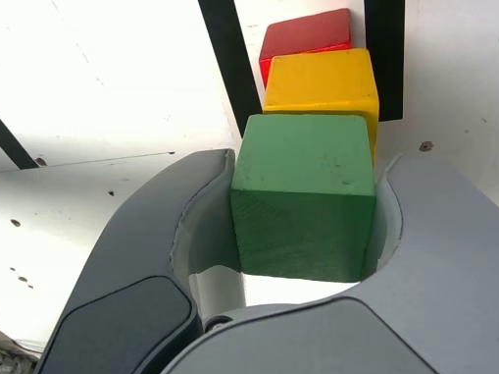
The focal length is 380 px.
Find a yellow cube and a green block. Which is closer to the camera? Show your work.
Yellow cube: at (332, 80), depth ~ 14.1 cm
Green block: at (302, 195), depth ~ 10.1 cm
Comparison: 10.1 < 14.1
Closer to the camera: green block
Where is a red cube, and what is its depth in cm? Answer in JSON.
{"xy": [322, 31], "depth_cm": 17.3}
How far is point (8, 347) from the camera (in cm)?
288.3
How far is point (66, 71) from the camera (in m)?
0.235
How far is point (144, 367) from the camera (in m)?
0.061
